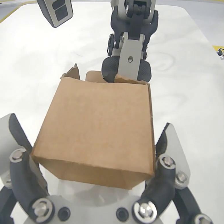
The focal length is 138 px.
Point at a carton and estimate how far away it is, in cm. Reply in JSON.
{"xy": [98, 125], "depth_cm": 9.8}
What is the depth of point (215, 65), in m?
0.261
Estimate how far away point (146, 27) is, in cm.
14.2
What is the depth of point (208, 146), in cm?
16.9
